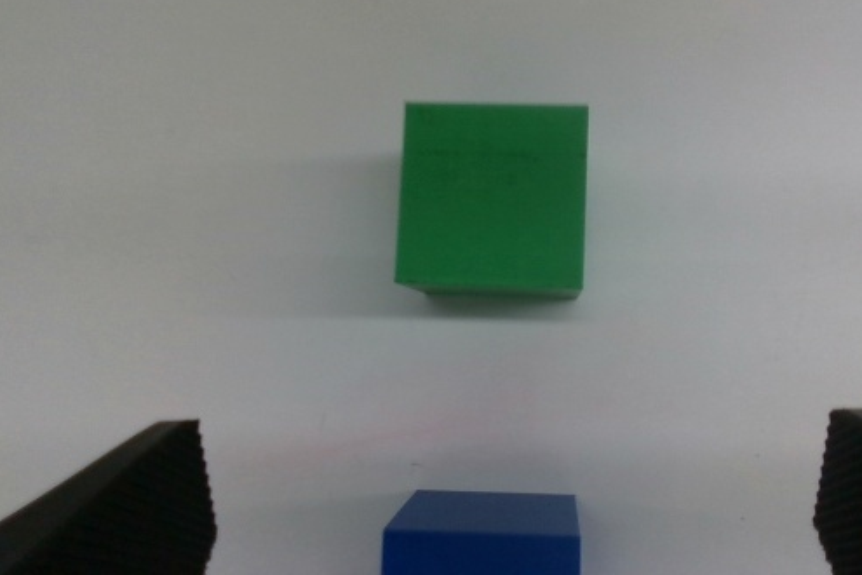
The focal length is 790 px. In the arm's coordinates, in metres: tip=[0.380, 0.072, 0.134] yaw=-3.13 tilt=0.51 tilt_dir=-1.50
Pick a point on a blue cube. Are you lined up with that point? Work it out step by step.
Blue cube: pixel (481, 534)
Where the gripper would land: (521, 431)
Gap right in the picture ≈ -0.010 m
Gap up in the picture ≈ -0.022 m
Picture right, in the arm's axes = (cos(yaw), sin(yaw)) = (cos(-3.13), sin(-3.13)) = (-1.000, -0.012)
Picture up, in the arm's axes = (-sin(yaw), cos(yaw)) = (0.012, -1.000)
Move = gap right × picture right + gap up × picture up = -0.010 × (-1.000, -0.012) + (-0.022) × (0.012, -1.000) = (0.010, 0.022) m
New position = tip + move = (0.380, 0.072) + (0.010, 0.022) = (0.390, 0.094) m
Distance to move = √(0.010² + 0.022²) = 0.024 m
Lined up (within 0.02 m)? 0.024 ≥ 0.02, so no
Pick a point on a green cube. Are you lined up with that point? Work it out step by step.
Green cube: pixel (495, 201)
Where the gripper would land: (521, 431)
Gap right in the picture ≈ -0.007 m
Gap up in the picture ≈ 0.060 m
Picture right, in the arm's axes = (cos(yaw), sin(yaw)) = (cos(-3.13), sin(-3.13)) = (-1.000, -0.012)
Picture up, in the arm's axes = (-sin(yaw), cos(yaw)) = (0.012, -1.000)
Move = gap right × picture right + gap up × picture up = -0.007 × (-1.000, -0.012) + 0.060 × (0.012, -1.000) = (0.008, -0.060) m
New position = tip + move = (0.380, 0.072) + (0.008, -0.060) = (0.388, 0.012) m
Distance to move = √(0.008² + (-0.060)²) = 0.061 m
Lined up (within 0.02 m)? 0.061 ≥ 0.02, so no
